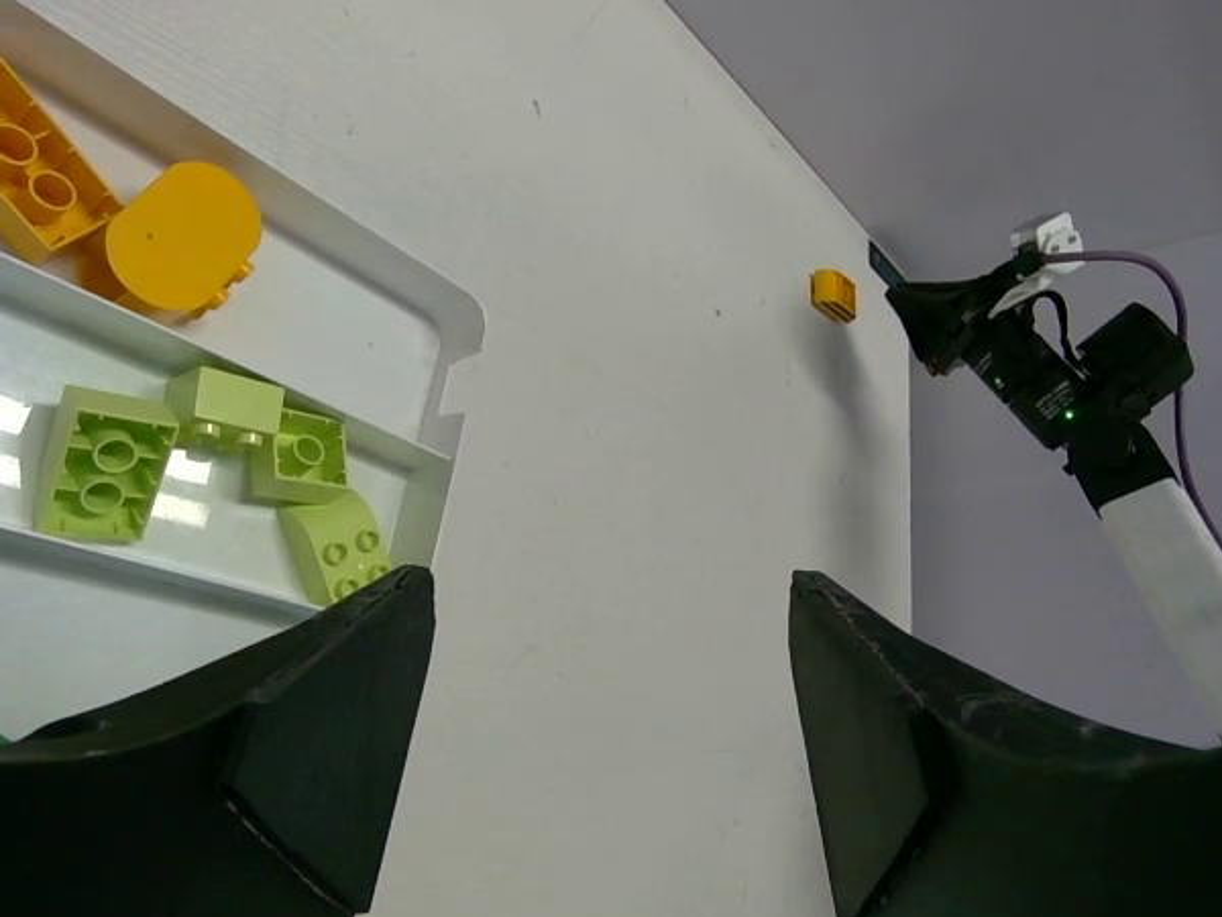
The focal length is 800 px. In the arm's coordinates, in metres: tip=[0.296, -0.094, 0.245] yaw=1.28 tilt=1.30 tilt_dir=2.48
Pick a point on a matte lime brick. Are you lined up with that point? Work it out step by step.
Matte lime brick: pixel (229, 412)
Going straight down, the gripper lands at: (127, 631)
Offset right in the image ≈ 0.012 m
Offset up in the image ≈ 0.080 m
Image right, in the arm's axes = (cos(yaw), sin(yaw)) = (cos(1.28), sin(1.28)) = (0.287, 0.958)
Image up, in the arm's axes = (-sin(yaw), cos(yaw)) = (-0.958, 0.287)
Move = offset right · image right + offset up · image up = 0.012 · (0.287, 0.958) + 0.080 · (-0.958, 0.287) = (-0.073, 0.034) m
New position = tip + move = (0.296, -0.094) + (-0.073, 0.034) = (0.223, -0.060) m
Length of the move = √((-0.073)² + 0.034²) = 0.081 m
Lined up (within 0.02 m)? 0.081 ≥ 0.02, so no
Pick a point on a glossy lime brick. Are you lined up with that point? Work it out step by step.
Glossy lime brick: pixel (110, 443)
Going straight down, the gripper lands at: (127, 631)
Offset right in the image ≈ -0.020 m
Offset up in the image ≈ 0.063 m
Image right, in the arm's axes = (cos(yaw), sin(yaw)) = (cos(1.28), sin(1.28)) = (0.287, 0.958)
Image up, in the arm's axes = (-sin(yaw), cos(yaw)) = (-0.958, 0.287)
Move = offset right · image right + offset up · image up = -0.020 · (0.287, 0.958) + 0.063 · (-0.958, 0.287) = (-0.066, -0.001) m
New position = tip + move = (0.296, -0.094) + (-0.066, -0.001) = (0.230, -0.095) m
Length of the move = √((-0.066)² + (-0.001)²) = 0.066 m
Lined up (within 0.02 m)? 0.066 ≥ 0.02, so no
